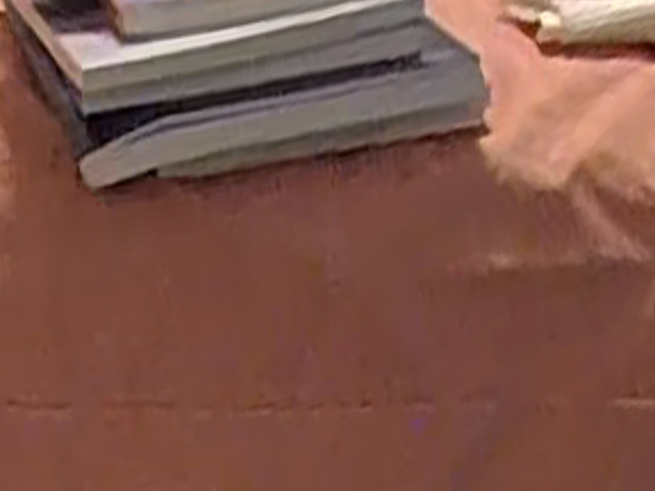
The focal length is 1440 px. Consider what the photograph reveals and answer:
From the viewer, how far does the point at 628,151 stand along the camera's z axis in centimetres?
61.0

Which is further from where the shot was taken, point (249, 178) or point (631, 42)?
point (631, 42)

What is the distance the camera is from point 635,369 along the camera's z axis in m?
0.61

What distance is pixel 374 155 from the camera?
61.6 cm

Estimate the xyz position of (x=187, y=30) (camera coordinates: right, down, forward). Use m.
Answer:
(-0.056, -0.086, 0.574)

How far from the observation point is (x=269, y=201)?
0.60 m

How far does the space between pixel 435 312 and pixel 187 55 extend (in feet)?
0.50

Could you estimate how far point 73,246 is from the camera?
1.929 feet

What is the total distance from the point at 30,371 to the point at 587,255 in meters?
0.24

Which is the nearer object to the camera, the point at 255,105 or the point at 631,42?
the point at 255,105

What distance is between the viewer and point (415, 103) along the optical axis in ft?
2.02

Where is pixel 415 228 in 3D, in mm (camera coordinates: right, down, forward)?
(38, -7, 635)

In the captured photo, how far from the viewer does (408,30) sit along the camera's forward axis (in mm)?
609

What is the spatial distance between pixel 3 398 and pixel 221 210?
0.13 meters

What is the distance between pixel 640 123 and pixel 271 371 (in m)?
0.19

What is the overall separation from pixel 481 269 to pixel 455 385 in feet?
0.17

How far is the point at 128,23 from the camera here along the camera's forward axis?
22.58 inches

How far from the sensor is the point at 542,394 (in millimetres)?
611

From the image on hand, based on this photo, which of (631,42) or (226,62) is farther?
(631,42)

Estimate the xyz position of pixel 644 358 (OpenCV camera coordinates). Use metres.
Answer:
(0.132, 0.047, 0.608)

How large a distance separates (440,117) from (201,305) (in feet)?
0.43
